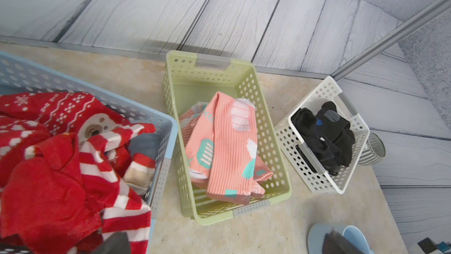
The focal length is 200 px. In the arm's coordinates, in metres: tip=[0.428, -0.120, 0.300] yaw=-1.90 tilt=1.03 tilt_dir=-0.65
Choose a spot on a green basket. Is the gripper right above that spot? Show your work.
Green basket: pixel (199, 75)
Where the gripper would land: (148, 236)
Offset right in the image ~ 0.072 m
Offset up in the image ~ 0.298 m
Image right, in the arm's axes = (cos(yaw), sin(yaw)) = (cos(-1.90), sin(-1.90)) = (-0.323, -0.946)
Image up, in the arm's axes = (-sin(yaw), cos(yaw)) = (0.946, -0.323)
Move = offset right * image right + offset up * image up = 0.072 * (-0.323, -0.946) + 0.298 * (0.946, -0.323) = (0.259, -0.164) m
New position = tip + move = (0.428, -0.120) + (0.259, -0.164) = (0.687, -0.284) m
Distance to move = sqrt(0.259**2 + (-0.164)**2) = 0.307 m
Lined up (within 0.02 m)? 0.307 >= 0.02, so no
